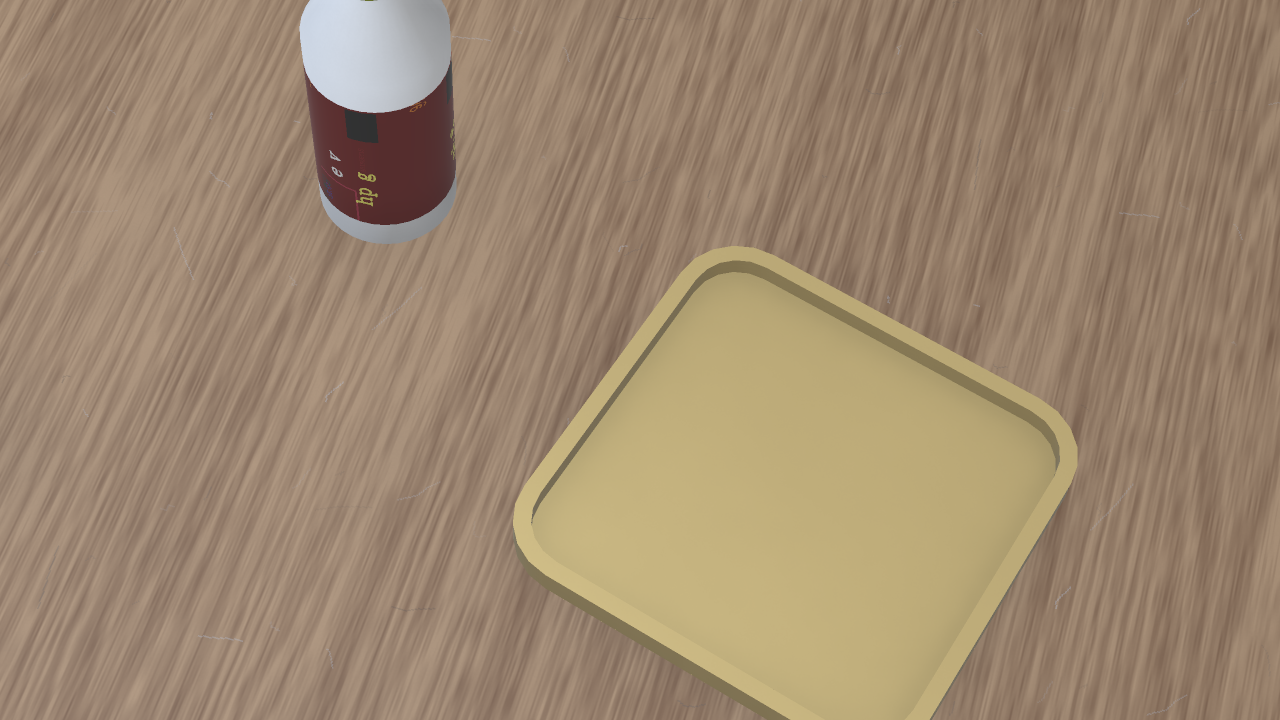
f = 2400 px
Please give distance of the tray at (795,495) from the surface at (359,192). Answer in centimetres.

22.0

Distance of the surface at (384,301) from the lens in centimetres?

101.5

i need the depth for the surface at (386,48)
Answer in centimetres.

92.5

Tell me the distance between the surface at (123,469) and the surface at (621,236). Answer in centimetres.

23.3

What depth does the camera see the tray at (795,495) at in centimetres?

97.4

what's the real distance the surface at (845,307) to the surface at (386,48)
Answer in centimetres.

22.5

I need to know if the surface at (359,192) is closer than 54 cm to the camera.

no

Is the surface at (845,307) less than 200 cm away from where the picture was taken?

yes

